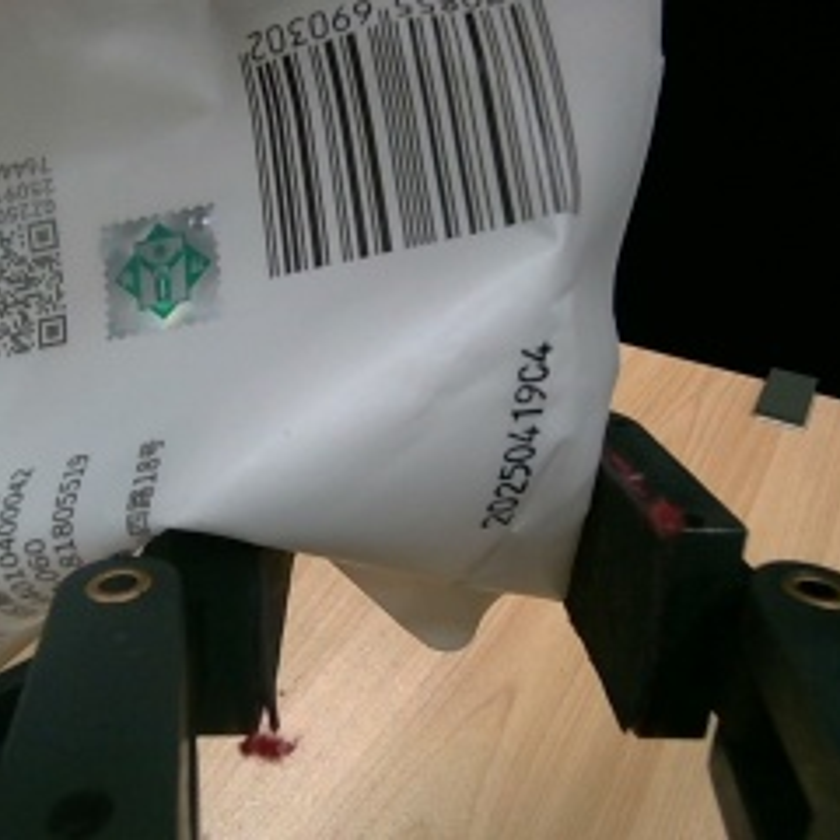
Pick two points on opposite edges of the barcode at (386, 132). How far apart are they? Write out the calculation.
Physical span: about 2.8 cm
Endpoints: (257, 158), (566, 96)
Apparent span = sqrt((566 - 257)^2 + (158 - 96)^2) = 315 px
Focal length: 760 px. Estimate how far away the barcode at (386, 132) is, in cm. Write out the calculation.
Depth = focal length * physical span / apparent span = 760 * 2.8 / 315 = 6.8 cm
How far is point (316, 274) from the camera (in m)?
0.071
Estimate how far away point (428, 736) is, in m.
0.208
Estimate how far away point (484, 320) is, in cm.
6.7
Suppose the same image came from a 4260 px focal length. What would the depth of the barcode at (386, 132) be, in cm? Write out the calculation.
Depth = focal length * physical span / apparent span = 4260 * 2.8 / 315 = 37.9 cm
